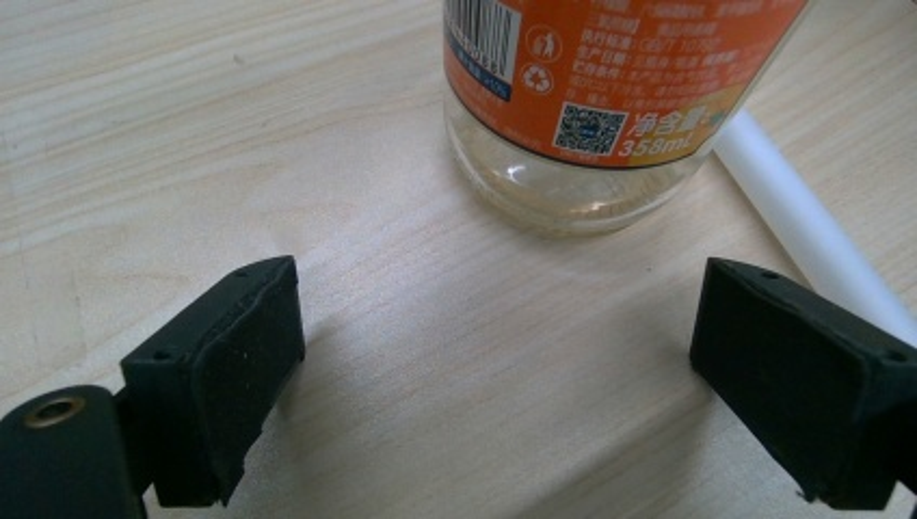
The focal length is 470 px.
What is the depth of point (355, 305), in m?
0.11
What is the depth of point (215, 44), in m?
0.15
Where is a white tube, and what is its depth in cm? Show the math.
Position in the image: (838, 273)
Opposite edges: (791, 257), (833, 223)
Size in pixels = sqrt((833 - 791)^2 + (257 - 223)^2) = 54 px
Physical size ≈ 1.2 cm
Depth = focal length * physical size / size in pixels = 470 * 1.2 / 54 = 10.4 cm
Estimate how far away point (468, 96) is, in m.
0.09
